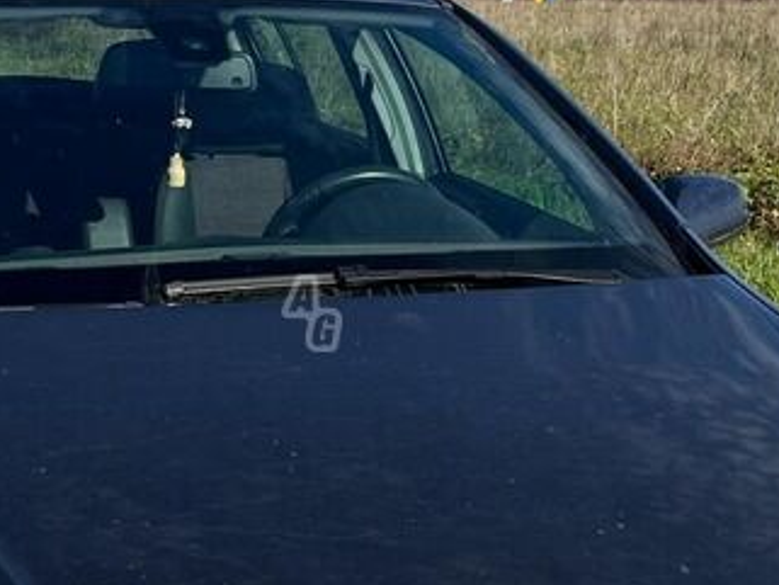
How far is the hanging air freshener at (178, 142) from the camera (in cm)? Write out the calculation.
Opposite edges: (182, 93), (172, 191)
True size ≈ 17.2 cm
Apparent size = sqrt((182 - 172)^2 + (191 - 93)^2) = 99 px
Focal length ≈ 1830 px
Depth = focal length * true size / apparent size = 1830 * 17.2 / 99 = 317.9 cm
